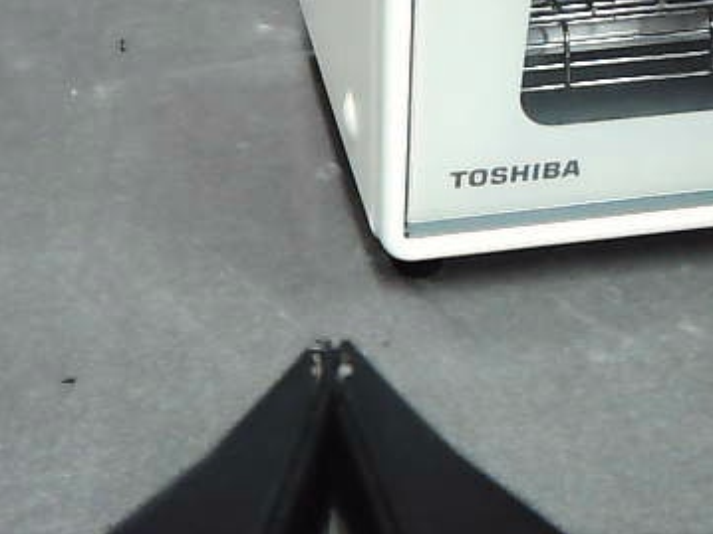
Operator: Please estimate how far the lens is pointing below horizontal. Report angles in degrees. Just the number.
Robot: 40
